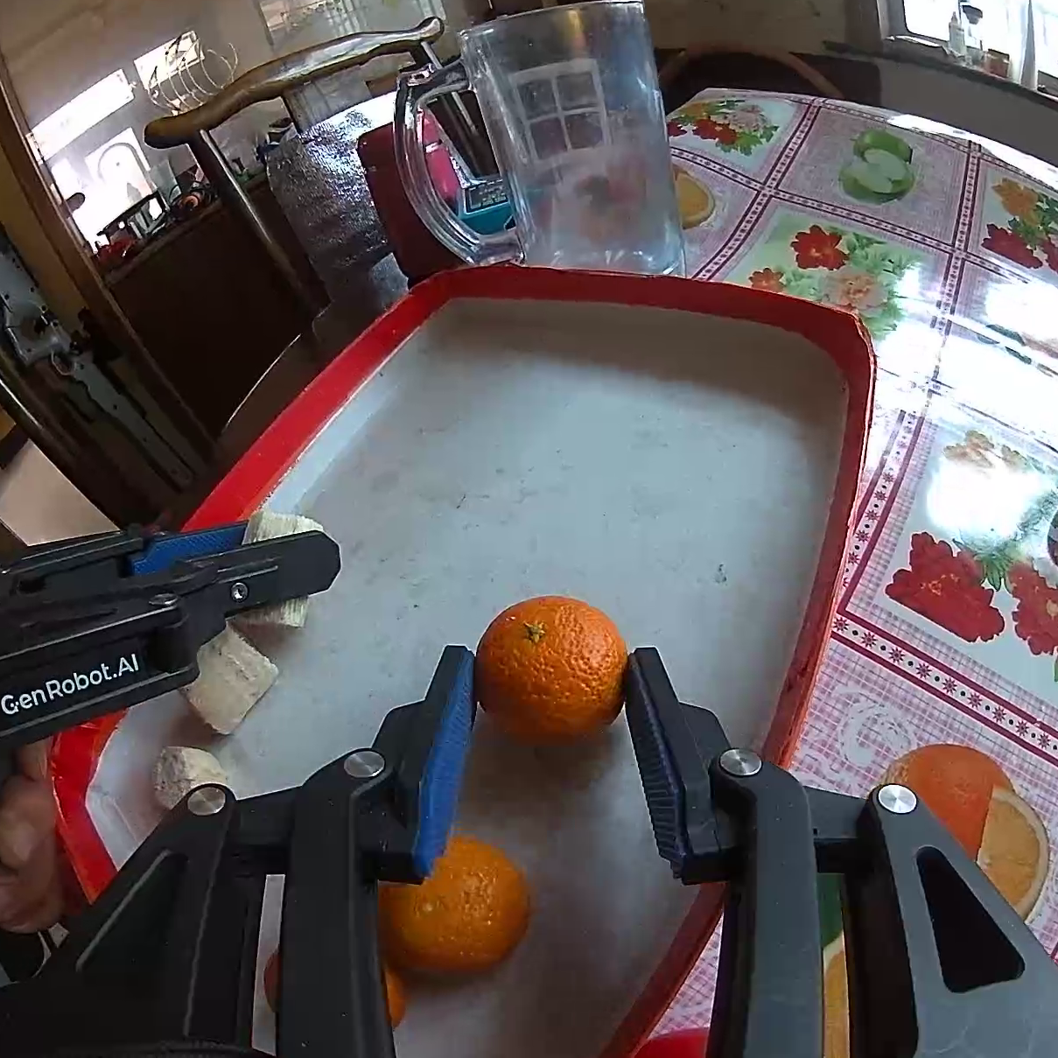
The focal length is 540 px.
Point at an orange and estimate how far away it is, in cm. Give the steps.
Location: (550, 661)
Endpoints: (476, 668), (623, 668)
Size in pixels = 623 - 476 = 147 px
Actual size ~ 3.2 cm
Depth = focal length * actual size / size in pixels = 540 * 3.2 / 147 = 11.8 cm
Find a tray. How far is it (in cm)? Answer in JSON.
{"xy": [652, 451], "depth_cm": 18.2}
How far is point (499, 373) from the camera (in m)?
0.23
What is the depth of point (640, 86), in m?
0.16
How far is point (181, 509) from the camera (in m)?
0.29
